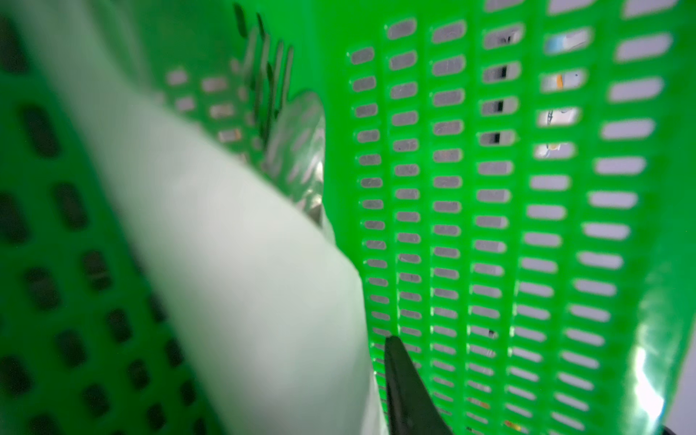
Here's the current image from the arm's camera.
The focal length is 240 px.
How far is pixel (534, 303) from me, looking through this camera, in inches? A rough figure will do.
Maybe 3 inches.
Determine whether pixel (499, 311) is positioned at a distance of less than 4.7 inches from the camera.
yes
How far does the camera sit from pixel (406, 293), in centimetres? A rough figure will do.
Its depth is about 9 centimetres.
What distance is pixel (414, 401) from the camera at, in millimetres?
I'd say 64 millimetres.
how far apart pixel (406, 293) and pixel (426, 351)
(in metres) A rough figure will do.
My estimate is 0.02 metres.
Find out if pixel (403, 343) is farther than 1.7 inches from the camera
yes
